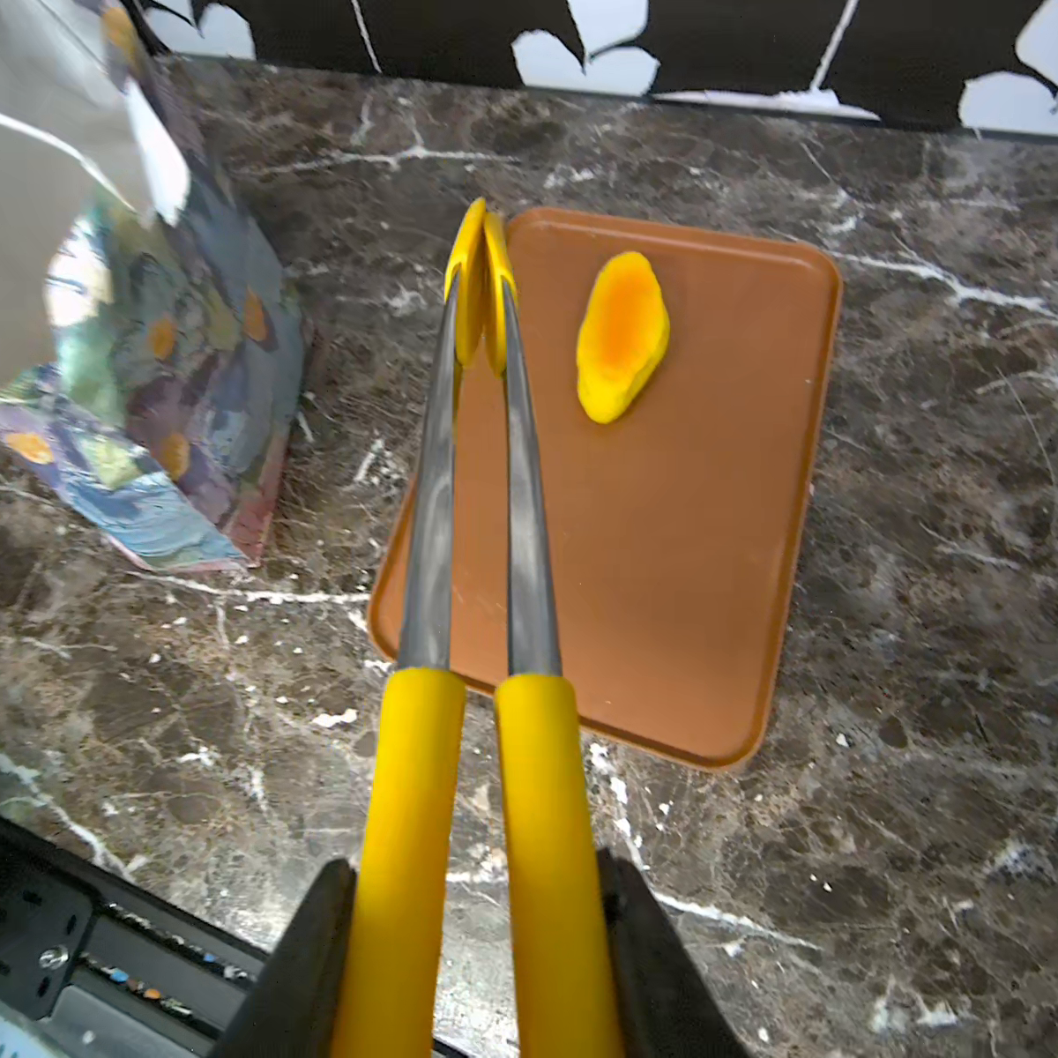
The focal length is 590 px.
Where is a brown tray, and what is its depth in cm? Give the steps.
Pixel: (675, 490)
Endpoints: (604, 734), (679, 227)
Size in the image = √((679 − 604)² + (734 − 227)²) = 513 px
Real size ≈ 38.1 cm
Depth = focal length × real size / size in the image = 590 × 38.1 / 513 = 43.8 cm
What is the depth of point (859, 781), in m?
0.357
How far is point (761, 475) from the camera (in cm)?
41.9
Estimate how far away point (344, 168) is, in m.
0.576
